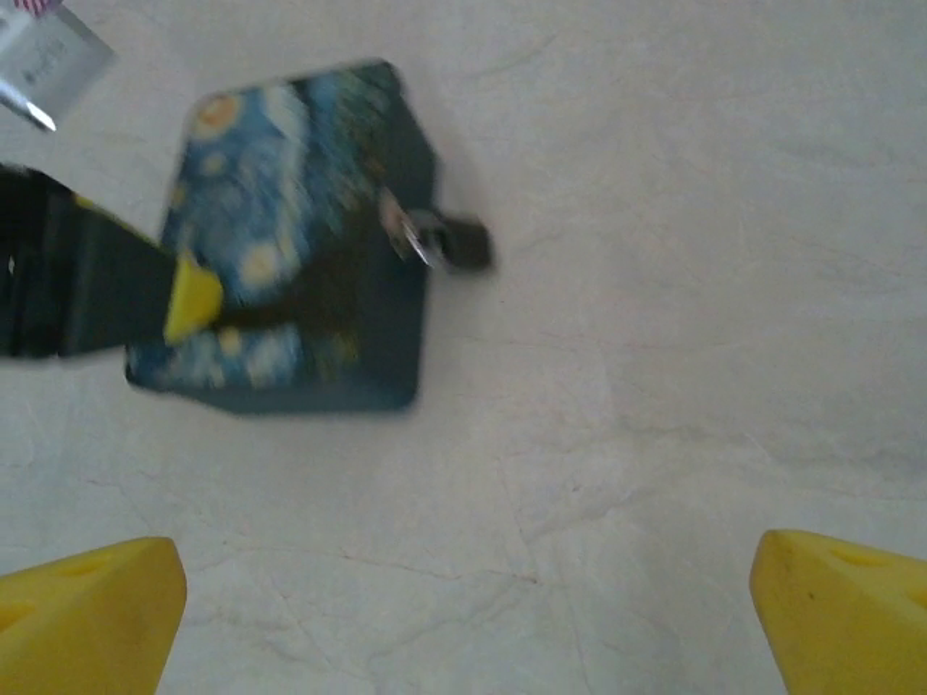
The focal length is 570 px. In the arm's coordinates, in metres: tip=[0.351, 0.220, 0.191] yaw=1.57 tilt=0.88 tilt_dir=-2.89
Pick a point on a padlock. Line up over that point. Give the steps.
Padlock: pixel (462, 242)
Spot straight below the gripper: (581, 573)
Offset right in the image: about -0.044 m
Offset up in the image: about 0.161 m
Image right, in the arm's axes = (cos(yaw), sin(yaw)) = (cos(1.57), sin(1.57)) = (0.001, 1.000)
Image up, in the arm's axes = (-sin(yaw), cos(yaw)) = (-1.000, 0.001)
Move = offset right * image right + offset up * image up = -0.044 * (0.001, 1.000) + 0.161 * (-1.000, 0.001) = (-0.161, -0.044) m
Target = tip + move = (0.351, 0.220) + (-0.161, -0.044) = (0.190, 0.176) m
Length of the move = sqrt((-0.161)^2 + (-0.044)^2) = 0.167 m
Lined up before the move (within 0.02 m)? 0.167 >= 0.02, so no
